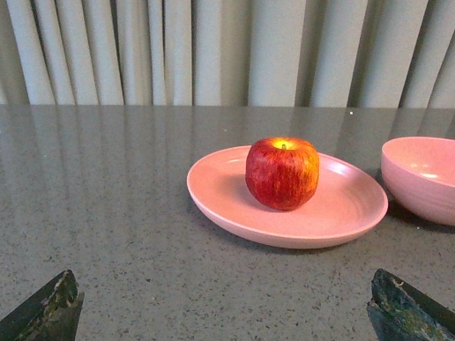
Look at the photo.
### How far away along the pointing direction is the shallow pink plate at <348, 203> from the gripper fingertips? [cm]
around 23 centimeters

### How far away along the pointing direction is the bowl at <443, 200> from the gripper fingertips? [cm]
around 18 centimeters

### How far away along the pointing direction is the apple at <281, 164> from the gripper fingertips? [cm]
around 21 centimeters

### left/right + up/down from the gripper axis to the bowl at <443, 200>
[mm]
right by 211 millimeters, then down by 80 millimeters

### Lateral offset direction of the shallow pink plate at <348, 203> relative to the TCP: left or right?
right

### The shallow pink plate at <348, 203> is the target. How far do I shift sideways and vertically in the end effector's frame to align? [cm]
right by 16 centimeters, then down by 11 centimeters

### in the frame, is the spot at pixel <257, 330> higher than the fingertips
no

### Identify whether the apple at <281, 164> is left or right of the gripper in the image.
right

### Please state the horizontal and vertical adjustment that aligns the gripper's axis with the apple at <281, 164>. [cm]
right by 8 centimeters, then down by 6 centimeters

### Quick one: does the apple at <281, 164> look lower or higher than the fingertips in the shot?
higher

